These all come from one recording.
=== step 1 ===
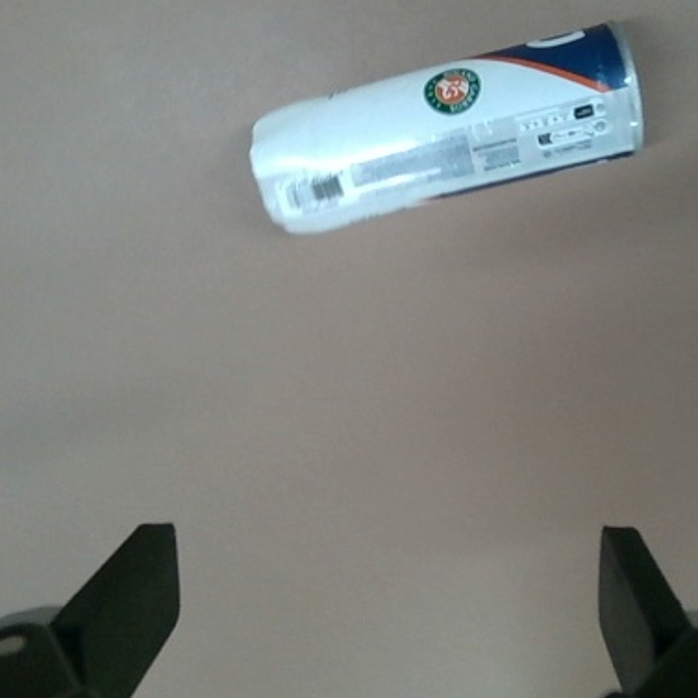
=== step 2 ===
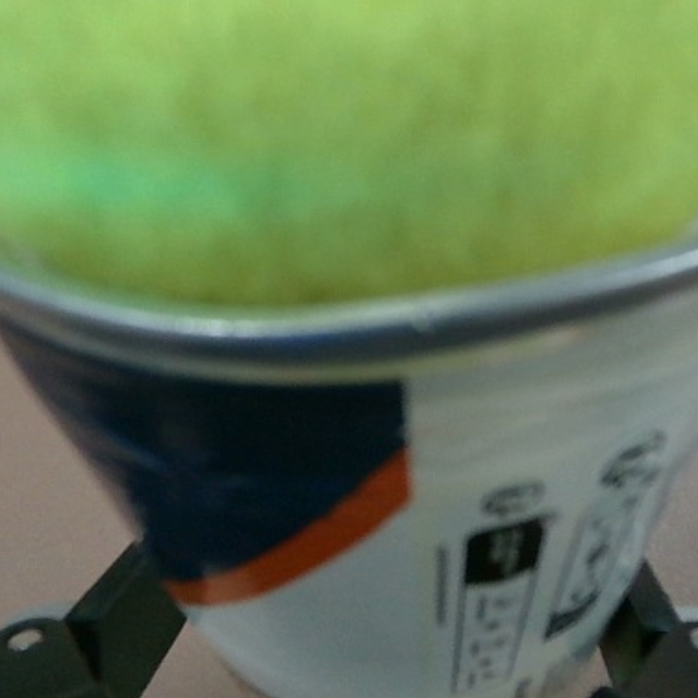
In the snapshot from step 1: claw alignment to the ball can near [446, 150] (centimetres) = right: 2 / up: 12
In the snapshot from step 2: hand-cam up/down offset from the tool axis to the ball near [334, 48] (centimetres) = up: 11
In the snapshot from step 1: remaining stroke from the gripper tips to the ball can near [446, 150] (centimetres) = 23
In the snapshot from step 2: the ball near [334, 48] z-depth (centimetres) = 12
